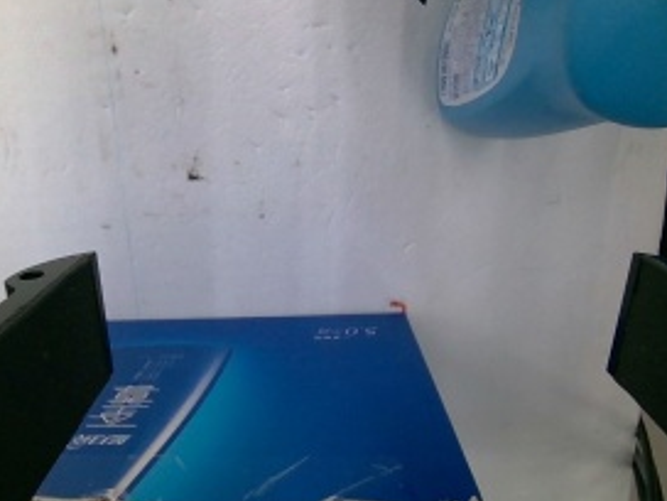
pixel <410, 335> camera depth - 273 mm
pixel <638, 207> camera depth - 300 mm
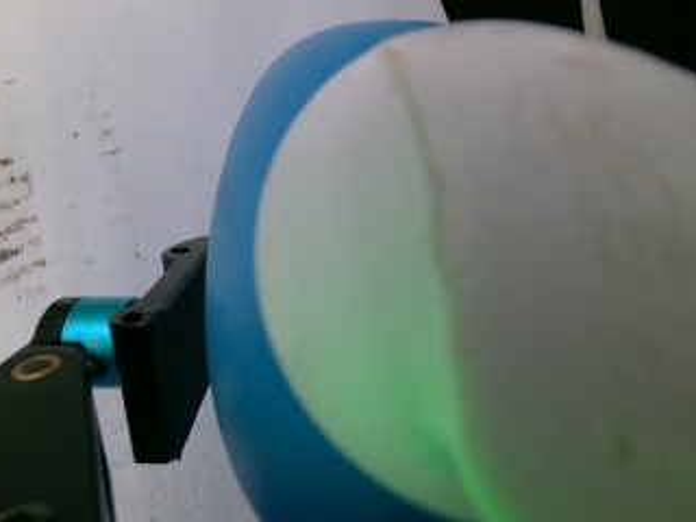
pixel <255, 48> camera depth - 241 mm
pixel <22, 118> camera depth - 224 mm
